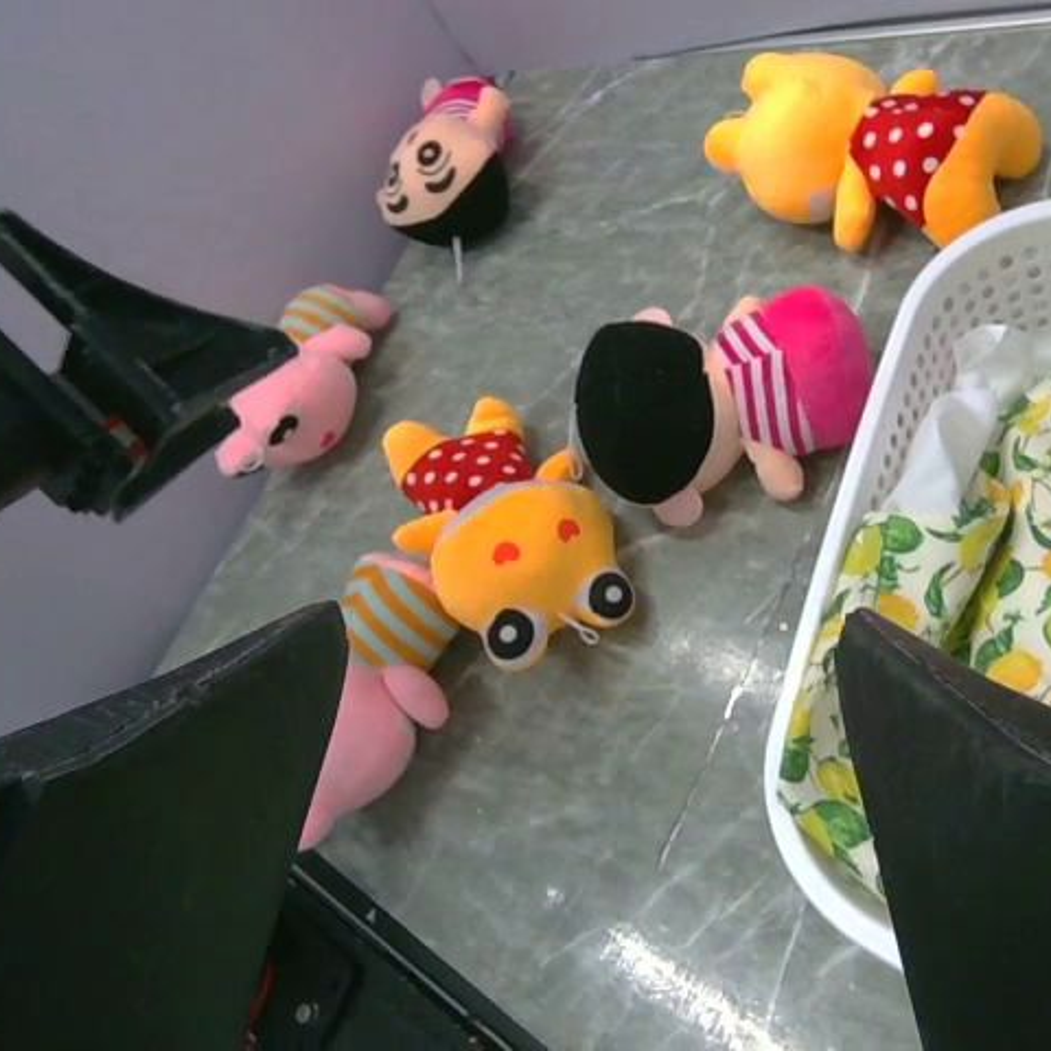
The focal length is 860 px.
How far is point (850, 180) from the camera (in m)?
0.53
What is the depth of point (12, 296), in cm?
61.9
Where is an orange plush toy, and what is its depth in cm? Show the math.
Pixel: (515, 537)
Edges: (431, 570), (579, 484)
Apparent span = √((579 - 431)² + (570 - 484)²) = 171 px
Physical span ≈ 10.4 cm
Depth = focal length × physical span / apparent span = 860 × 10.4 / 171 = 52.3 cm
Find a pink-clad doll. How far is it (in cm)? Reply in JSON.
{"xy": [671, 406], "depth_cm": 48.7}
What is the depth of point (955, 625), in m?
0.39
